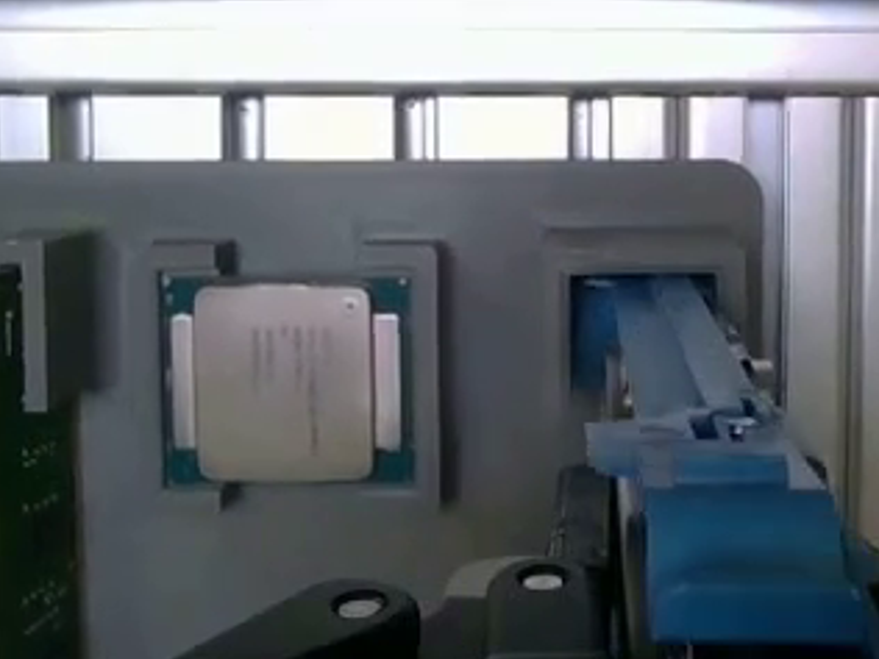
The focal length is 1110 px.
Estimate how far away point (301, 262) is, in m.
0.248
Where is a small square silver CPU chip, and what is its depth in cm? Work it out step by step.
Location: (282, 351)
Edge pixels: (283, 285), (283, 479)
Size in pixels = 479 − 285 = 194 px
True size ≈ 4.2 cm
Depth = focal length × true size ÷ size in pixels = 1110 × 4.2 ÷ 194 = 24.0 cm
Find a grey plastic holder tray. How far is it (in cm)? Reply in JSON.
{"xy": [488, 240], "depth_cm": 24.5}
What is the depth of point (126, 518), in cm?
24.6
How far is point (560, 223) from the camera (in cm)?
24.4
